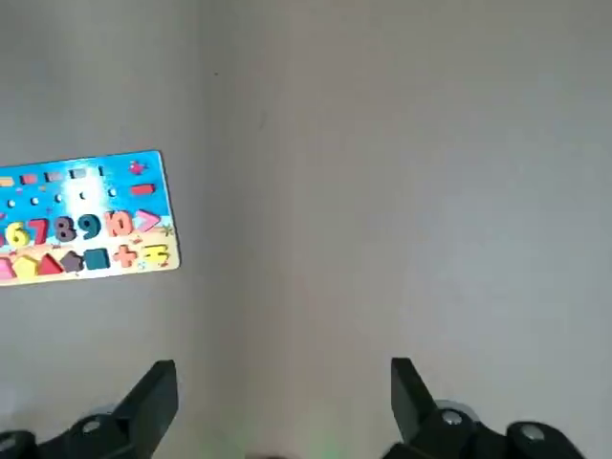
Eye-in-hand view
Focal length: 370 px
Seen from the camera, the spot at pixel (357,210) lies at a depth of 546 millimeters.
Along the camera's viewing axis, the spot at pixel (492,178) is 532 millimeters out.
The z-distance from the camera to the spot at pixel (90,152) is 534 millimeters.
